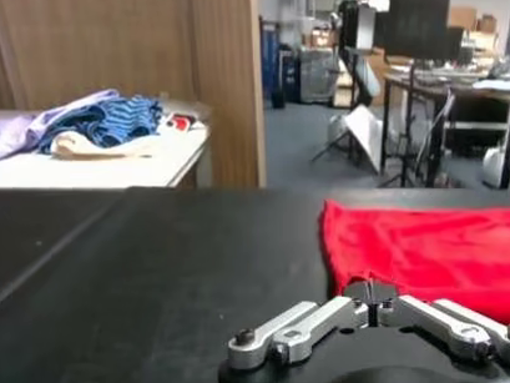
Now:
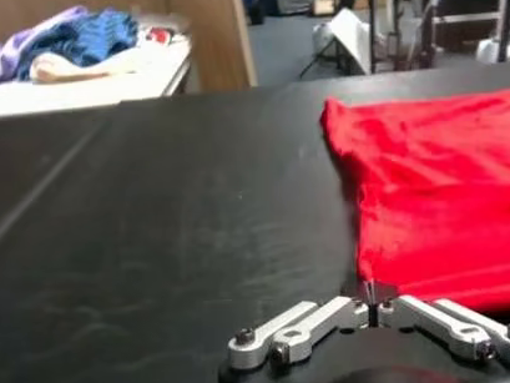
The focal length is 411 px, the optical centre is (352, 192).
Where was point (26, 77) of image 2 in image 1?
[46, 151]
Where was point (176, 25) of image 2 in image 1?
[198, 113]
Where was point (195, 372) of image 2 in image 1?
out of view
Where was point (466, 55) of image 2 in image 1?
[473, 161]
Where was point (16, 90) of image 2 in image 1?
[34, 162]
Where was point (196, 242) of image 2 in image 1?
[165, 367]
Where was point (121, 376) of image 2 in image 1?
out of view
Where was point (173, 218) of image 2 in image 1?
[148, 333]
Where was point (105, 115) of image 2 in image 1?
[109, 201]
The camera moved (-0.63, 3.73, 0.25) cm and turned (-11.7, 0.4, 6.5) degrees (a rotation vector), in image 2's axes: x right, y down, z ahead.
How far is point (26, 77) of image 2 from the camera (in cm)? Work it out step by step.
In image 1: (46, 151)
Lens distortion: small
With the camera's turn undone = (46, 151) rotated by (11.7, -0.4, -6.5) degrees = (23, 100)
Disparity in y = 100 - 77 = 23 px
Pixels from centre = 100 - 192 = -92 px
Depth = (focal length · move down - pixels from centre · move ahead) / disparity = (411 · 3.73 - (-92) · 0.25) / 23 = (1533.03 - (-23)) / 23 = 1556.03 / 23 = 67.7 cm
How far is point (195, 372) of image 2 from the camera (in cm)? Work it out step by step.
In image 1: out of view, so can't triangulate
Depth ≈ 19.9 cm
